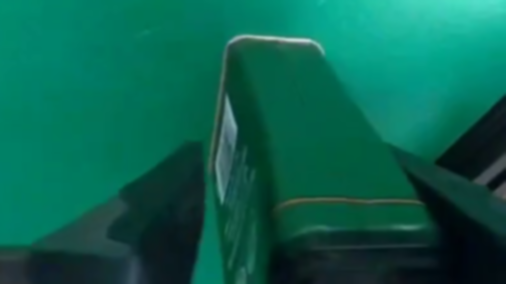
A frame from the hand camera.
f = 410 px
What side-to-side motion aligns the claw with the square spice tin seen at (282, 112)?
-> 4 mm left.
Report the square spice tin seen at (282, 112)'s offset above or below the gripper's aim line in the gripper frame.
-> 19 mm up.
